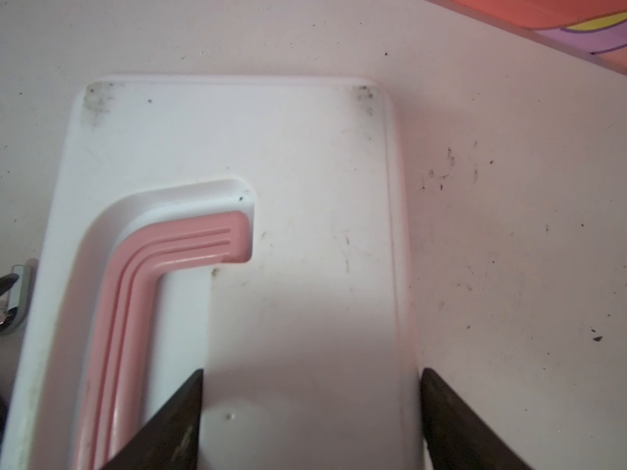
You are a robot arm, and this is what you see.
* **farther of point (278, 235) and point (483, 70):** point (483, 70)
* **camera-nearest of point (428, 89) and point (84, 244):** point (84, 244)
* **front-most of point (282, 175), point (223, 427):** point (223, 427)
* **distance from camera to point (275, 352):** 9 cm
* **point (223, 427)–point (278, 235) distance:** 6 cm
